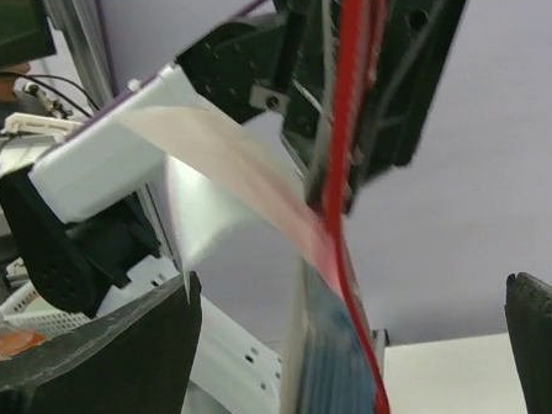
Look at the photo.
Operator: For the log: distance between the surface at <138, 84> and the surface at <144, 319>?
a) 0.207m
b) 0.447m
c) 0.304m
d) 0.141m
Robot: c)
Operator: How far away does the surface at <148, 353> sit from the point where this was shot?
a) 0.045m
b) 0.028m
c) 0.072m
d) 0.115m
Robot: d)
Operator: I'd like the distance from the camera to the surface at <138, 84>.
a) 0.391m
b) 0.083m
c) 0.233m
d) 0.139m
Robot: a)
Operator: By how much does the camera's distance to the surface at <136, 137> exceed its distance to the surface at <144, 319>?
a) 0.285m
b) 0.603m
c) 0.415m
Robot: a)
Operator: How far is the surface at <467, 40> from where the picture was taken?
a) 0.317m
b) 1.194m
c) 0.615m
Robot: c)
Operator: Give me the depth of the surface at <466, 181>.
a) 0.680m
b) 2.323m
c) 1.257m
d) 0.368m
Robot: a)
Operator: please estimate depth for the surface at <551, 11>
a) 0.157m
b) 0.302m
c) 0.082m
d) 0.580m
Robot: d)
